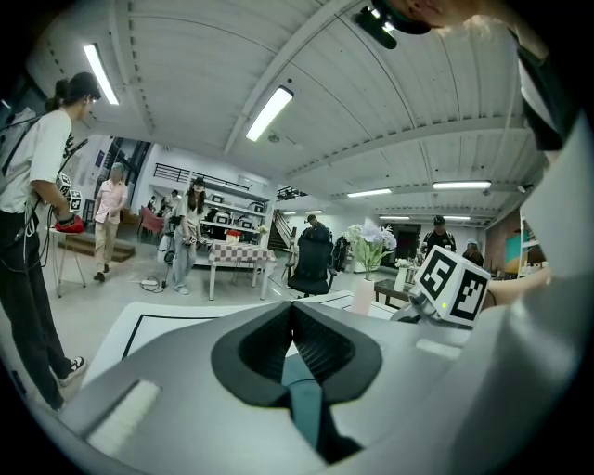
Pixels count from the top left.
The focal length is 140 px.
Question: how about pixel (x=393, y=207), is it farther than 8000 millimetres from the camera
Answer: no

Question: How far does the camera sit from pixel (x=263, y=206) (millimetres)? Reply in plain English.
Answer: The distance between the lens and pixel (x=263, y=206) is 3412 millimetres.

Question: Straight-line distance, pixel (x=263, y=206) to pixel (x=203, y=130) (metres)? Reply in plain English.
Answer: As the crow flies, pixel (x=263, y=206) to pixel (x=203, y=130) is 2.240 metres.

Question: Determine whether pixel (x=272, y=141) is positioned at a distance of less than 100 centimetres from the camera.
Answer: no

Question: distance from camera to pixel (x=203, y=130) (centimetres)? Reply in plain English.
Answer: Measured from the camera, pixel (x=203, y=130) is 226.1 centimetres away.

